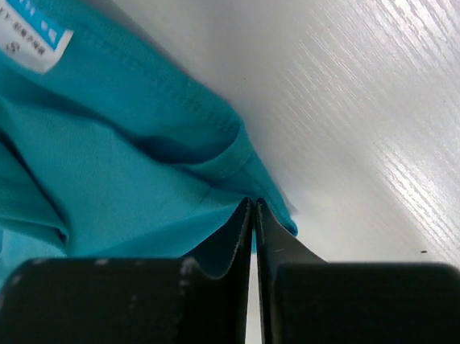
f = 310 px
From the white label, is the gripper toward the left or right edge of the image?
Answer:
right
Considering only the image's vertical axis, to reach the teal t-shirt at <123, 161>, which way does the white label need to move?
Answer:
down
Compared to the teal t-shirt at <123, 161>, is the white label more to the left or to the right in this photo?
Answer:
left
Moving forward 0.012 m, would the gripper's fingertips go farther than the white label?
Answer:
No
